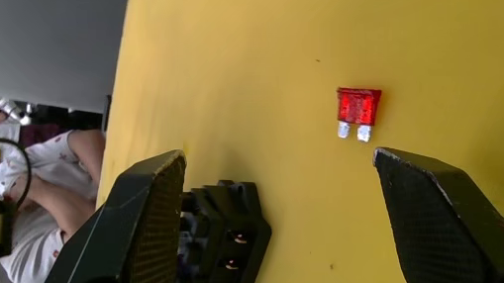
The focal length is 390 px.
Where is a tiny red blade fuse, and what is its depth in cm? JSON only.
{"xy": [357, 103], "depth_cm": 13.8}
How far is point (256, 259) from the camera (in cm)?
18.3
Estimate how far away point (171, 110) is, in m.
0.347
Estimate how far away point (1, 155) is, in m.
0.237
